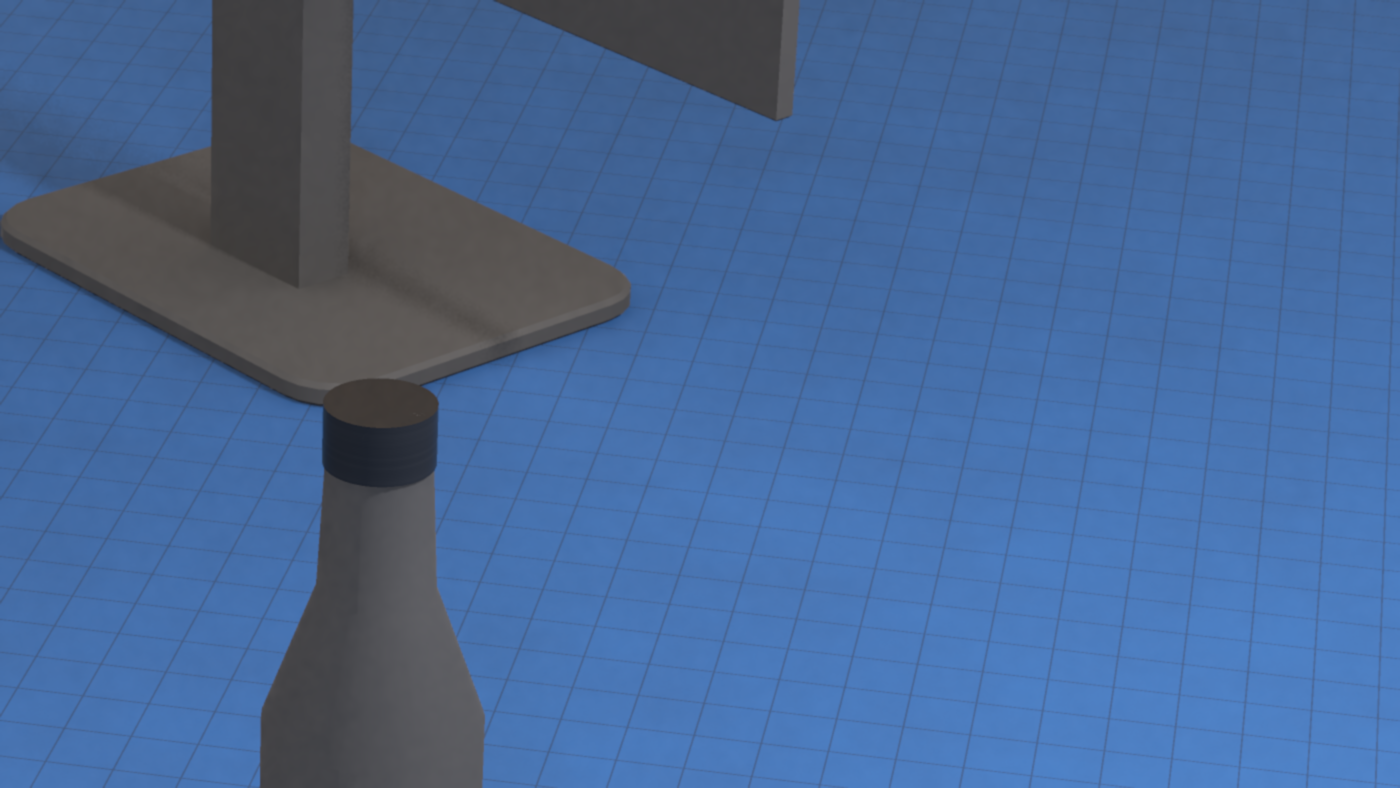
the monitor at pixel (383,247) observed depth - 183 cm
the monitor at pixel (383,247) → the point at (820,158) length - 23 cm
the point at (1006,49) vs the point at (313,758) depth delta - 90 cm
